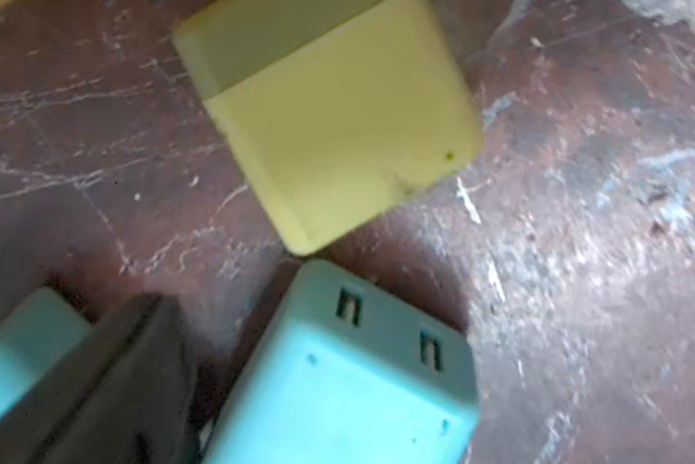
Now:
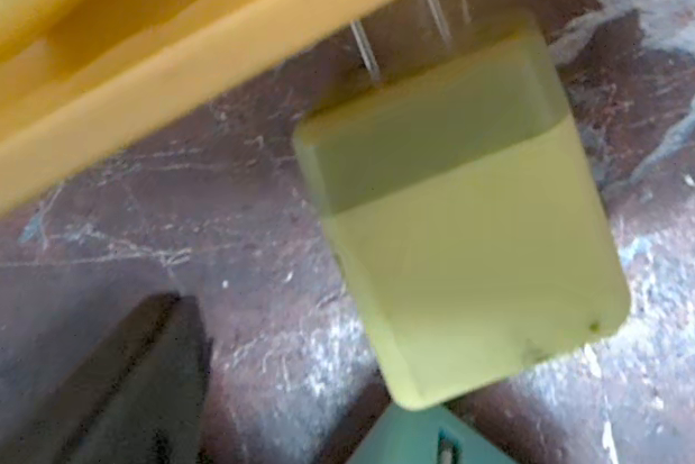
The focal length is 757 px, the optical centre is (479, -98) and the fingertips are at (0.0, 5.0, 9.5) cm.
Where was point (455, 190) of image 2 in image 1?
[320, 58]
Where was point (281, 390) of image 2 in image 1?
[200, 283]
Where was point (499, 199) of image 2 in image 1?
[356, 58]
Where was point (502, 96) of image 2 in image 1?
out of view
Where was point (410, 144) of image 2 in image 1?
[275, 24]
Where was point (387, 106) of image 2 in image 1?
out of view
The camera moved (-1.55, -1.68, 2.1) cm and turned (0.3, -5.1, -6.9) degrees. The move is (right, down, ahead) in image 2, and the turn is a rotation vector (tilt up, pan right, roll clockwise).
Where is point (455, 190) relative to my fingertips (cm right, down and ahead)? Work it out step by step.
In image 1: (320, 58)
Lens distortion: small
Without the rotation = (320, 58) rotated by (-0.3, 5.1, 6.9) degrees = (372, 44)
Parallax in y = 44 - 190 = -146 px
Pixels from centre = 44 - (-98) = 142 px
Depth = (focal length * move down - pixels from centre * move ahead) / parallax = (757 * (-1.68) - 142 * 2.1) / (-146) = (-1271.76 - 298.2) / (-146) = -1569.96 / (-146) = 10.8 cm
Right of the camera: about -0.3 cm
Down from the camera: about 3.9 cm
Offset = (right, down, depth) - fingertips = (-0.3, 3.9, 10.8) - (0.0, 5.0, 9.5) = (-0.3, -1.1, 1.3) cm
Would closing now pinch that exact spot? no
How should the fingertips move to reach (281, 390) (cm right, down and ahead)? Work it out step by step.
In image 1: (200, 283)
Lens distortion: small
Without the rotation = (200, 283) rotated by (-0.3, 5.1, 6.9) degrees = (231, 245)
Parallax in y = 245 - 390 = -145 px
Pixels from centre = 245 - (-98) = 343 px
Depth = (focal length * move down - pixels from centre * move ahead) / parallax = (757 * (-1.68) - 343 * 2.1) / (-145) = (-1271.76 - 720.3) / (-145) = -1992.06 / (-145) = 13.7 cm
Right of the camera: about -3.6 cm
Down from the camera: about 8.3 cm
Offset = (right, down, depth) - fingertips = (-3.6, 8.3, 13.7) - (0.0, 5.0, 9.5) = (-3.6, 3.3, 4.2) cm
Would closing now pinch that exact spot? no
